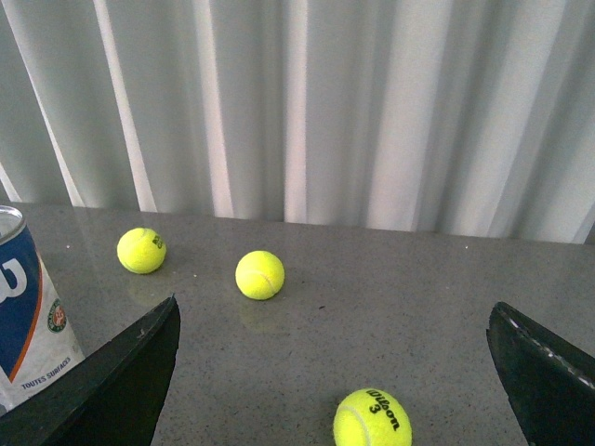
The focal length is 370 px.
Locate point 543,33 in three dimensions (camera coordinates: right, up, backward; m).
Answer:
(0.345, 0.272, -0.515)

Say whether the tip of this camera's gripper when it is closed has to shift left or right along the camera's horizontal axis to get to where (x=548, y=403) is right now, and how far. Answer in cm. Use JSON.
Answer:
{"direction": "right", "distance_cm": 4.6}

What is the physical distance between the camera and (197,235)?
66.1 cm

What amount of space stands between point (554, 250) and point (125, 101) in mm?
780

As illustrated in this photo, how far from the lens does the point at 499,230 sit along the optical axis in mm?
697

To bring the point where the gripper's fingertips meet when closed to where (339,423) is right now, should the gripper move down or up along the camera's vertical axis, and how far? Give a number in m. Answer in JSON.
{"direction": "down", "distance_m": 0.148}

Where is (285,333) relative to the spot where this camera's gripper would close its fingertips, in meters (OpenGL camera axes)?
(-0.023, -0.111, -0.366)

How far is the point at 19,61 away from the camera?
0.610 meters

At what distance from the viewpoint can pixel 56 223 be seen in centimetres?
68.0

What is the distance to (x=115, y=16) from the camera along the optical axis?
0.543m

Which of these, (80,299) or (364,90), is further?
(364,90)

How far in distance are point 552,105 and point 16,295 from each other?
28.45 inches

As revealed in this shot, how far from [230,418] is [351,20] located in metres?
0.547

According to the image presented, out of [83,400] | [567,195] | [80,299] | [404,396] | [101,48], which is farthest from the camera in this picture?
[567,195]

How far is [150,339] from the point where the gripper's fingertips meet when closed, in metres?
0.045

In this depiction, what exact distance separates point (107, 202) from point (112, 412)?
77.3 cm

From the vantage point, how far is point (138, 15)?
557 mm

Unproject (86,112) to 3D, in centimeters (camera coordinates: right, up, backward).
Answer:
(-37.7, 20.5, -65.6)

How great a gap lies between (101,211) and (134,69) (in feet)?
0.951

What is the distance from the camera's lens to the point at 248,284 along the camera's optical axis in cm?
49.5

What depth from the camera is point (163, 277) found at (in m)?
0.558

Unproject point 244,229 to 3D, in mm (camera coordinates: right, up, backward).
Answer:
(-98, -3, -685)

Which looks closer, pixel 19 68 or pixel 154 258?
pixel 154 258

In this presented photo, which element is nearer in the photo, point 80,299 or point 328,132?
point 80,299

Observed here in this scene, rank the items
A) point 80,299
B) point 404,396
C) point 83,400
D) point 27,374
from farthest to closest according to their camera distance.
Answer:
point 80,299 → point 404,396 → point 27,374 → point 83,400

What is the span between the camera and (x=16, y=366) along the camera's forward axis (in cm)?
27.1

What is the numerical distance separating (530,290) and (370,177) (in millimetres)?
311
